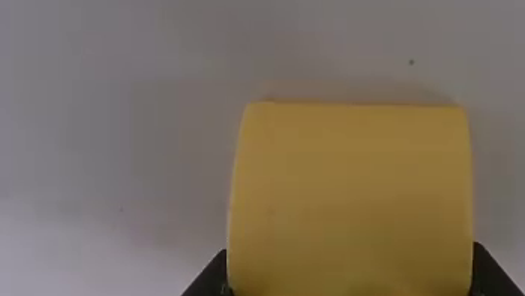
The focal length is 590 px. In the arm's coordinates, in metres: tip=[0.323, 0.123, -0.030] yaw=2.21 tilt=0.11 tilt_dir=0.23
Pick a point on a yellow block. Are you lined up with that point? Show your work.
Yellow block: pixel (353, 191)
Spot straight below the gripper: (352, 278)
Error right in the picture ≈ 0.000 m
Error up in the picture ≈ 0.024 m
Picture right, in the arm's axes = (cos(yaw), sin(yaw)) = (cos(2.21), sin(2.21)) = (-0.597, 0.803)
Picture up, in the arm's axes = (-sin(yaw), cos(yaw)) = (-0.803, -0.597)
Move = error right × picture right + error up × picture up = 0.000 × (-0.597, 0.803) + 0.024 × (-0.803, -0.597) = (-0.019, -0.014) m
Goal = tip + move = (0.323, 0.123) + (-0.019, -0.014) = (0.304, 0.109) m
Distance to move = √((-0.019)² + (-0.014)²) = 0.024 m
Lined up (within 0.02 m)? 0.024 ≥ 0.02, so no
